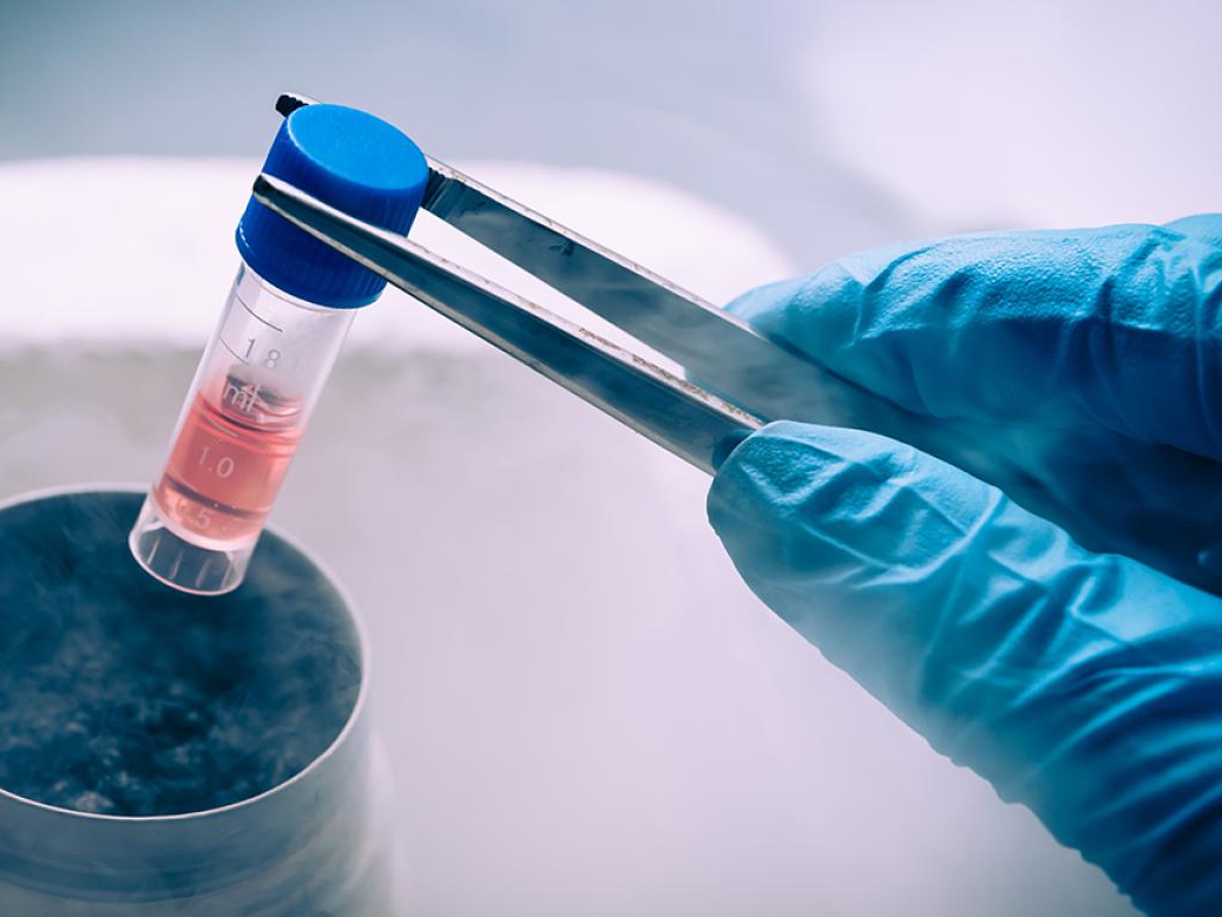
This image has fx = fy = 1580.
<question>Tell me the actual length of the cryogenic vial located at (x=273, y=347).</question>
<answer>4.9 cm.</answer>
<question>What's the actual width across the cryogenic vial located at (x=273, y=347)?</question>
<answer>1.1 cm.</answer>
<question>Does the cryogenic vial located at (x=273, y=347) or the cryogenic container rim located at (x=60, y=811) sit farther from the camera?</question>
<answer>The cryogenic vial.</answer>
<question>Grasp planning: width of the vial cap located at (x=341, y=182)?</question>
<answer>1.3 cm.</answer>
